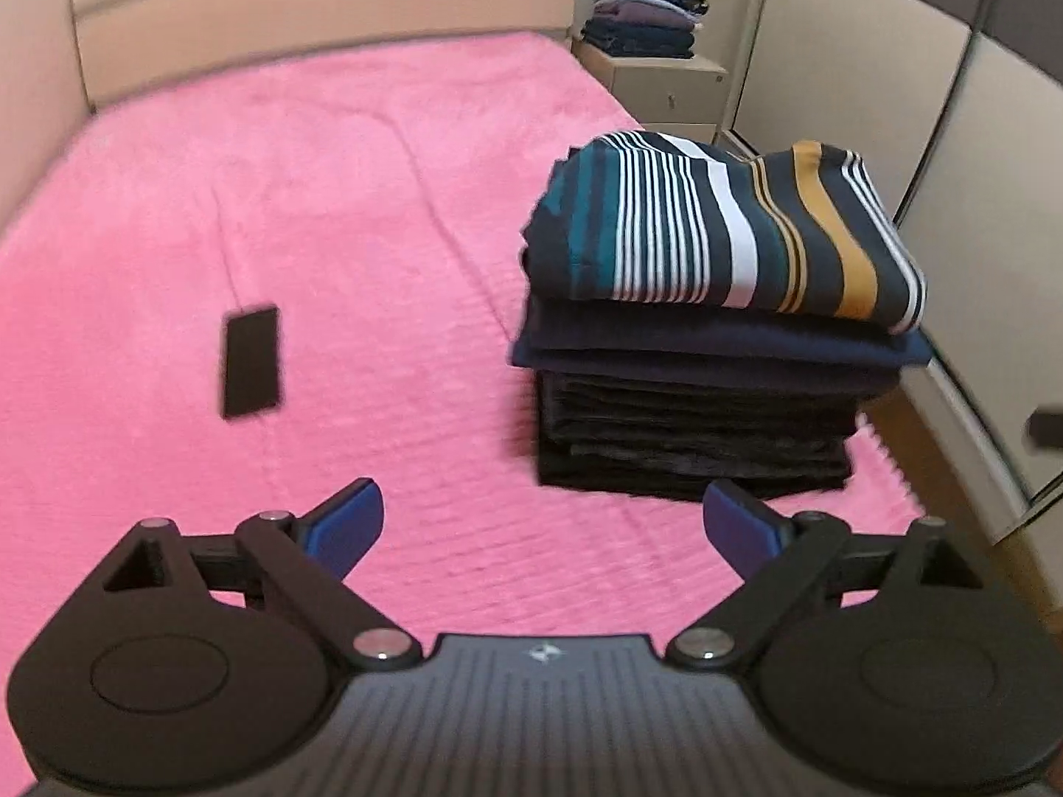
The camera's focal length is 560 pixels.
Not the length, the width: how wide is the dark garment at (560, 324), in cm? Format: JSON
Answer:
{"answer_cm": 3.6}
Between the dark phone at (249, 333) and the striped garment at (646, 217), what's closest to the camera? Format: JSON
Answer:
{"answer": "striped garment"}
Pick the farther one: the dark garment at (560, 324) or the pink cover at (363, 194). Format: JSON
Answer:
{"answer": "pink cover"}
